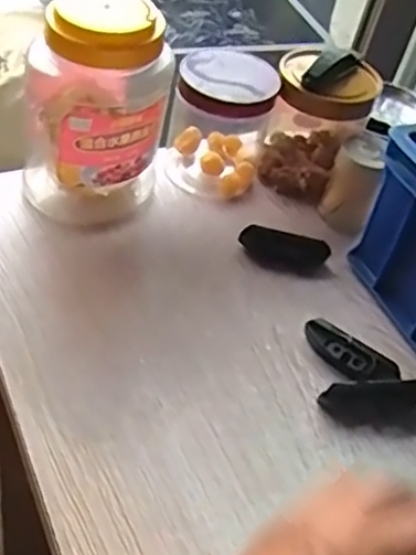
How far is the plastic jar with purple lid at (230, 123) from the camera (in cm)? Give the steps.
Endpoints: (238, 50), (196, 195)
Actual span: about 13.2 cm
Span in the image = sqrt((238 - 196)^2 + (195 - 50)^2) = 151 px
Focal length: about 690 px
Distance from the camera = focal length * actual span / span in the image = 690 * 13.2 / 151 = 60.3 cm
